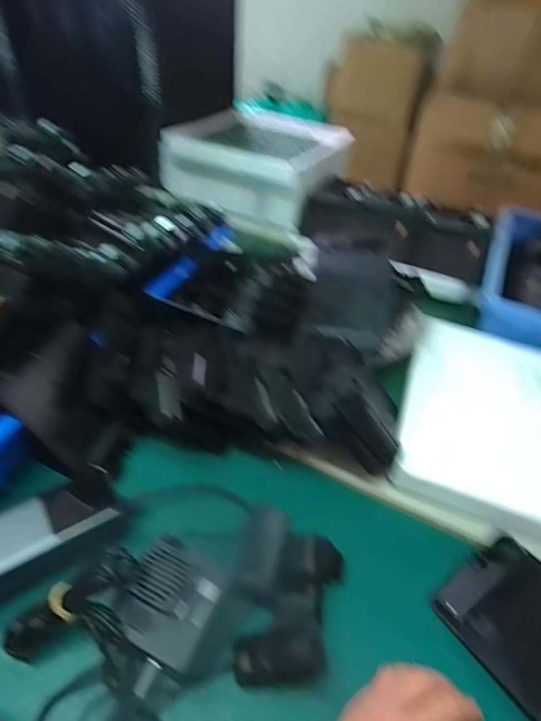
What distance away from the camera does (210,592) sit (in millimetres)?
333

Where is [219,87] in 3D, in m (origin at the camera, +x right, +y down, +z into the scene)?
(-0.128, -0.682, 1.079)

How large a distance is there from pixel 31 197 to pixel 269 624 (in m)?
0.538

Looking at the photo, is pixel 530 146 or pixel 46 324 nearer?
pixel 46 324

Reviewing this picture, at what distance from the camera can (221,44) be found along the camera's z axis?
100.5 cm

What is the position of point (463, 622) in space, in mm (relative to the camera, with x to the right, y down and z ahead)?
(161, 218, 361)

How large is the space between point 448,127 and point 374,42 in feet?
1.657

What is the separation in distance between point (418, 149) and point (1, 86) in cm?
159.8

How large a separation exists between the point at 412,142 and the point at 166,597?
6.954 ft

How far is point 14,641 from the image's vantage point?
0.318m

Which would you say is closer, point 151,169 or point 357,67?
point 151,169

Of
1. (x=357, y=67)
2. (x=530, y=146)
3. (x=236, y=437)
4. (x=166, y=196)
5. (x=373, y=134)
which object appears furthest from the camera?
(x=373, y=134)

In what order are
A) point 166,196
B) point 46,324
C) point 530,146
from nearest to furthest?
point 46,324 → point 166,196 → point 530,146

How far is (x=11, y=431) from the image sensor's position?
0.380m

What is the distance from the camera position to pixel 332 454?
460 mm

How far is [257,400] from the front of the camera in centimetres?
41.5

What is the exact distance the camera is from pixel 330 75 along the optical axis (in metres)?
2.021

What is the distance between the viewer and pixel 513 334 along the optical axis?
2.066ft

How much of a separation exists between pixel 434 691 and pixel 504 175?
6.250 feet

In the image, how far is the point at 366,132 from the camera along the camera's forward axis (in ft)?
6.976

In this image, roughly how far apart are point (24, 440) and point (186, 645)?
8.78 inches

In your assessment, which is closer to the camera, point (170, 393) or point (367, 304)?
point (170, 393)

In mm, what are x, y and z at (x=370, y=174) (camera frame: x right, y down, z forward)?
(519, -962, 2237)
